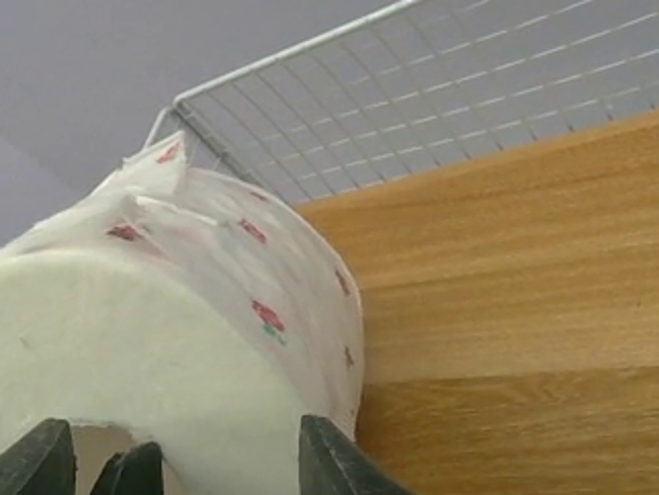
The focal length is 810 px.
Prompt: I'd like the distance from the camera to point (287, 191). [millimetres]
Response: The camera is 368 mm from point (287, 191).

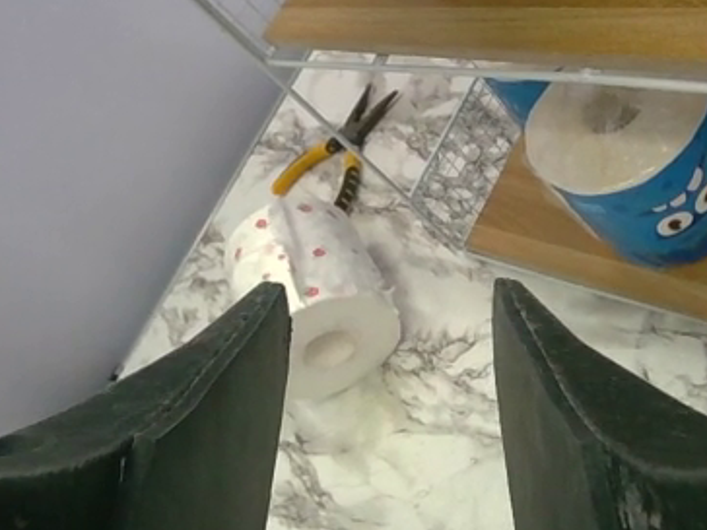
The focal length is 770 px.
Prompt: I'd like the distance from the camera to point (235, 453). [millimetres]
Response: The camera is 107 mm from point (235, 453).

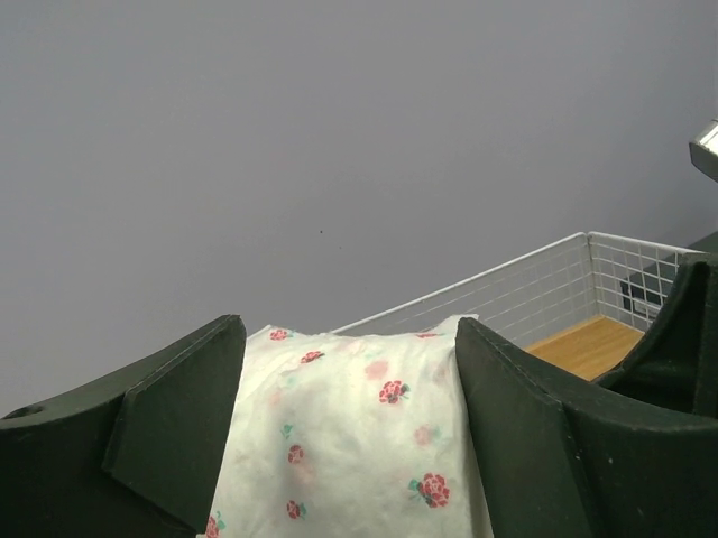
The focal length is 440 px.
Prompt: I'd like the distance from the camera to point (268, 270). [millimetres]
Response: The camera is 515 mm from point (268, 270).

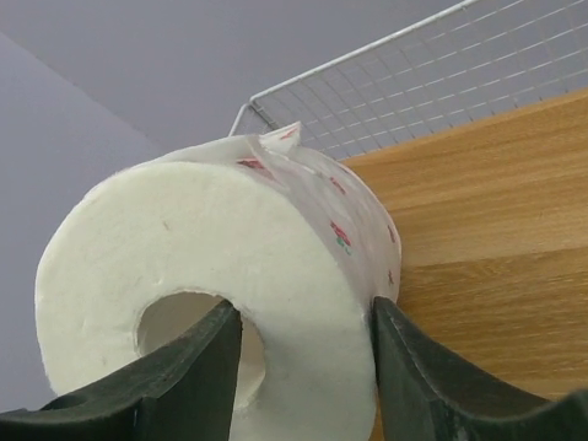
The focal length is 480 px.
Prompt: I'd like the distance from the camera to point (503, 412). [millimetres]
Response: The camera is 63 mm from point (503, 412).

